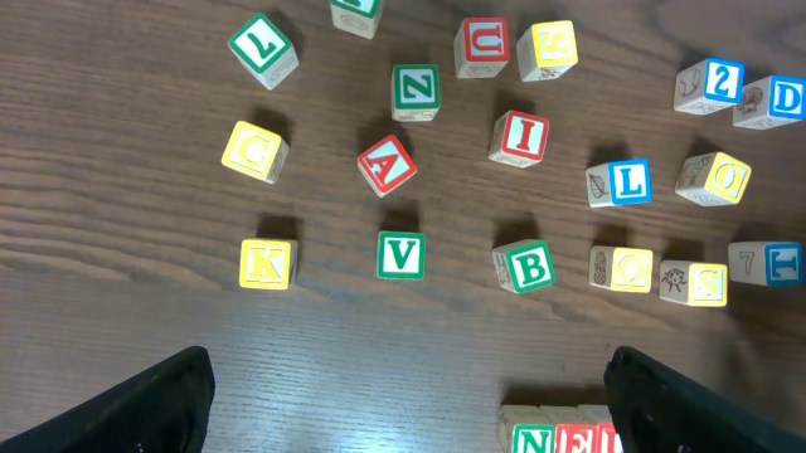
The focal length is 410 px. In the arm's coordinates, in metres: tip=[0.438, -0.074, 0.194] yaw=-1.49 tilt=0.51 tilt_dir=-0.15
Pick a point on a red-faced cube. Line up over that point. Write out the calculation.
Red-faced cube: at (387, 167)
Spot straight below the gripper: (369, 284)
Gap right in the picture ≈ 0.009 m
Gap up in the picture ≈ 0.079 m
Picture right, in the arm's axes = (cos(yaw), sin(yaw)) = (cos(-1.49), sin(-1.49)) = (0.081, -0.997)
Picture up, in the arm's axes = (-sin(yaw), cos(yaw)) = (0.997, 0.081)
Move = gap right × picture right + gap up × picture up = 0.009 × (0.081, -0.997) + 0.079 × (0.997, 0.081) = (0.079, -0.003) m
Target = tip + move = (0.438, -0.074) + (0.079, -0.003) = (0.517, -0.077) m
Distance to move = √(0.079² + (-0.003)²) = 0.079 m
Lined up before the move (within 0.02 m)? 0.079 ≥ 0.02, so no
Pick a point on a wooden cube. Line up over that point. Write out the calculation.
Wooden cube: at (714, 175)
Spot straight below the gripper: (369, 284)
Gap right in the picture ≈ 0.243 m
Gap up in the picture ≈ 0.081 m
Picture right, in the arm's axes = (cos(yaw), sin(yaw)) = (cos(-1.49), sin(-1.49)) = (0.081, -0.997)
Picture up, in the arm's axes = (-sin(yaw), cos(yaw)) = (0.997, 0.081)
Move = gap right × picture right + gap up × picture up = 0.243 × (0.081, -0.997) + 0.081 × (0.997, 0.081) = (0.100, -0.236) m
Target = tip + move = (0.438, -0.074) + (0.100, -0.236) = (0.538, -0.310) m
Distance to move = √(0.100² + (-0.236)²) = 0.256 m
Lined up before the move (within 0.02 m)? 0.256 ≥ 0.02, so no
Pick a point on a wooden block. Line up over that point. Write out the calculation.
Wooden block: at (547, 43)
Spot straight below the gripper: (369, 284)
Gap right in the picture ≈ 0.117 m
Gap up in the picture ≈ 0.166 m
Picture right, in the arm's axes = (cos(yaw), sin(yaw)) = (cos(-1.49), sin(-1.49)) = (0.081, -0.997)
Picture up, in the arm's axes = (-sin(yaw), cos(yaw)) = (0.997, 0.081)
Move = gap right × picture right + gap up × picture up = 0.117 × (0.081, -0.997) + 0.166 × (0.997, 0.081) = (0.175, -0.103) m
Target = tip + move = (0.438, -0.074) + (0.175, -0.103) = (0.613, -0.177) m
Distance to move = √(0.175² + (-0.103)²) = 0.203 m
Lined up before the move (within 0.02 m)? 0.203 ≥ 0.02, so no
